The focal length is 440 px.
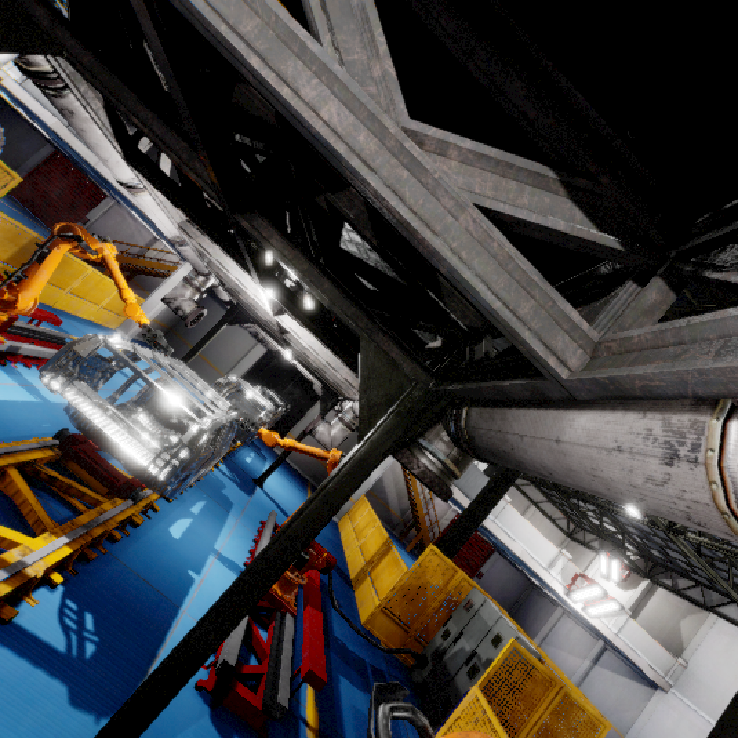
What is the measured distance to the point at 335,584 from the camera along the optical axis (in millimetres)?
10344

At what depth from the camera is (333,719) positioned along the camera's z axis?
5.46 m

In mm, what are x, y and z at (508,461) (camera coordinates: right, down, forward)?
(724, 482, 2225)

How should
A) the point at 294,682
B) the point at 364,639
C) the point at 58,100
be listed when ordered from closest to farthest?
the point at 58,100
the point at 294,682
the point at 364,639

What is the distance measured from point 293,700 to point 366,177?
603cm

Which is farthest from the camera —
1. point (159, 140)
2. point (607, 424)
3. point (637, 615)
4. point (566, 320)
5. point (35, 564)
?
point (637, 615)

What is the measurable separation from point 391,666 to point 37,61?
33.0ft

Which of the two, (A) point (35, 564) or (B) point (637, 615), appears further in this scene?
(B) point (637, 615)

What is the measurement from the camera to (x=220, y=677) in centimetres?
423

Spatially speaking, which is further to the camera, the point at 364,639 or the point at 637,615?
the point at 637,615

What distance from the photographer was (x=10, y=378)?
706 cm

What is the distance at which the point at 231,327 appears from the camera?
20927mm

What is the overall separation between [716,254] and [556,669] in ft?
26.7

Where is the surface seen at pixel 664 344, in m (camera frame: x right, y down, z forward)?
(0.82, -0.07, 1.18)

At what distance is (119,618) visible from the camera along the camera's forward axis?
4323 millimetres

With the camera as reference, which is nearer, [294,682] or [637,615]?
[294,682]

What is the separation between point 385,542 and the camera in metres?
11.8

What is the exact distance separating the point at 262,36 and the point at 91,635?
468cm

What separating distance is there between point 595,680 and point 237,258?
27.3 m

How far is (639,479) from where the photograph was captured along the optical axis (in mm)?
1250

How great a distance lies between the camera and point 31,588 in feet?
12.4

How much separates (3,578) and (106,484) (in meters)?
2.46

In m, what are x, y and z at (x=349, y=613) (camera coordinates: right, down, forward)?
(-0.40, 5.28, 9.32)
